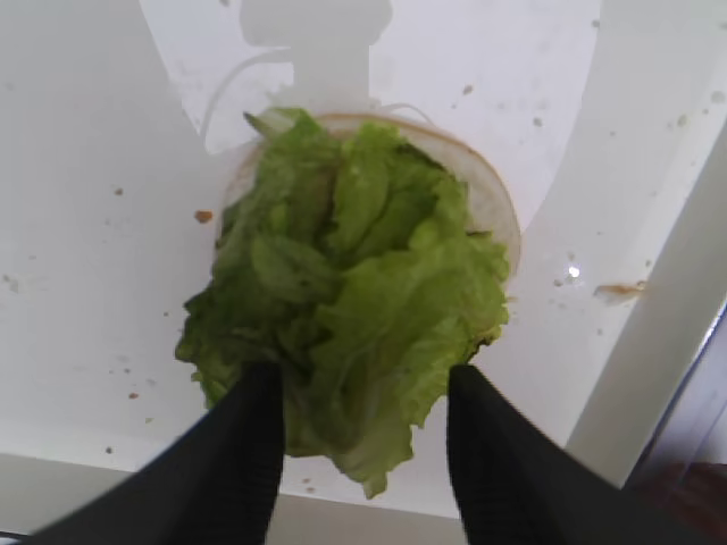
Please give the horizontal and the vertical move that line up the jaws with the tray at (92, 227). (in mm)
80 millimetres left, 22 millimetres up
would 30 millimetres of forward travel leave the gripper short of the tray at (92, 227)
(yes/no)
Yes
